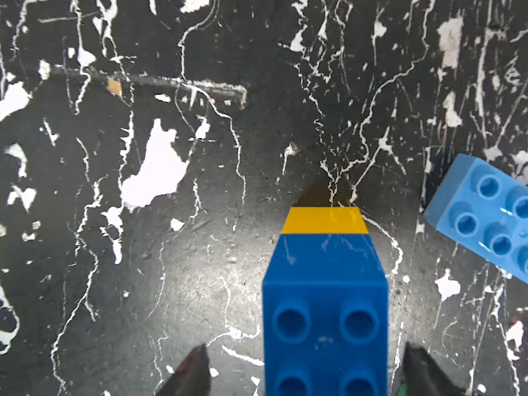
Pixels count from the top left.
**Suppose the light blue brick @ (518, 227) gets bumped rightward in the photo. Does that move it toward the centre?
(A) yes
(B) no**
B

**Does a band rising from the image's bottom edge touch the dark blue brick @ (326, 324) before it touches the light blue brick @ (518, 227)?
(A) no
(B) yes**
B

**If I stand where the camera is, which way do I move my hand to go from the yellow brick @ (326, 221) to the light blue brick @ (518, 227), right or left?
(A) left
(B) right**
B

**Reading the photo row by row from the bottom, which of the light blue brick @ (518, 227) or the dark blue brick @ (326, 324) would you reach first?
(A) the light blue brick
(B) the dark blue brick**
B

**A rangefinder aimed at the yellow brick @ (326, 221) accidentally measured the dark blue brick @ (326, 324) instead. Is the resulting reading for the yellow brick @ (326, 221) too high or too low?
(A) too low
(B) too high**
A

